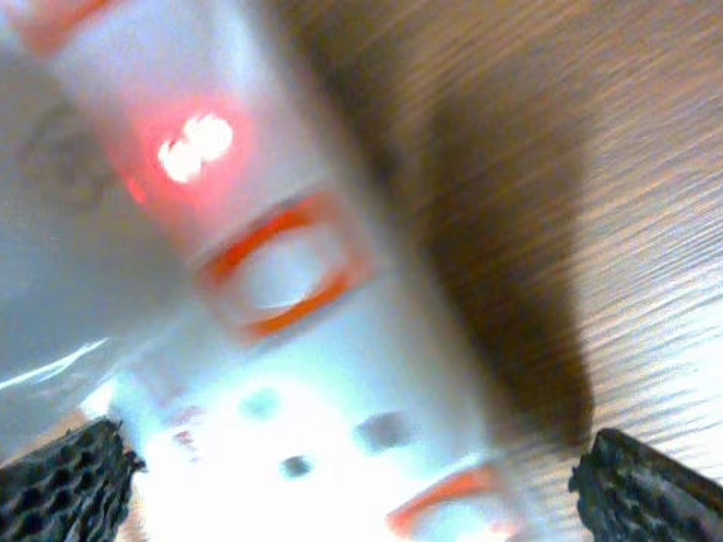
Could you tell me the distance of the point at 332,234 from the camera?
0.253ft

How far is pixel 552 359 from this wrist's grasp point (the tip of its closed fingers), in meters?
0.04

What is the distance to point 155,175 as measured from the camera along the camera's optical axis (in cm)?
7.7

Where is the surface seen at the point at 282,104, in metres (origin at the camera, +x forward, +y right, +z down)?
(0.076, -0.012, -0.026)

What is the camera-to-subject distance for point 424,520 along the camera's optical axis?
0.09 meters

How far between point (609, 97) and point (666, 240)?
0.091 feet

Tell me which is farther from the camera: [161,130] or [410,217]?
[410,217]

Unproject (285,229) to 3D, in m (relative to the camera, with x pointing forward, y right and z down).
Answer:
(0.076, -0.012, -0.006)

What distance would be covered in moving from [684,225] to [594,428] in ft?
0.15

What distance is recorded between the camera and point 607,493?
89 millimetres

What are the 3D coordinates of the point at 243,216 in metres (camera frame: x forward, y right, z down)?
(0.077, -0.019, -0.009)

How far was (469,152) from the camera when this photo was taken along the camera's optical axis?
9.2 centimetres

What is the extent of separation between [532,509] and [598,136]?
0.272ft

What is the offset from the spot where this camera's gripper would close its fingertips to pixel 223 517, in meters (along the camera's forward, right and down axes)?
(0.000, -0.026, 0.014)

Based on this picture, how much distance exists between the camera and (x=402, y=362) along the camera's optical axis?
3.22 inches

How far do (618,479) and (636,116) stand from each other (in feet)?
0.21

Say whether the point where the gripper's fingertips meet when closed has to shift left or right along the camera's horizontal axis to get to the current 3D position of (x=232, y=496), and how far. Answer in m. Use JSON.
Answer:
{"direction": "left", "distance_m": 0.024}

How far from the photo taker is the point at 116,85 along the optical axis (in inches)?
2.92

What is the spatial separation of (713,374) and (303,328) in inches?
3.12

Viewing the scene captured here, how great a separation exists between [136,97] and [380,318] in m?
0.05

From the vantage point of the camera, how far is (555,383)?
101mm

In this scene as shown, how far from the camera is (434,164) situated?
94 mm
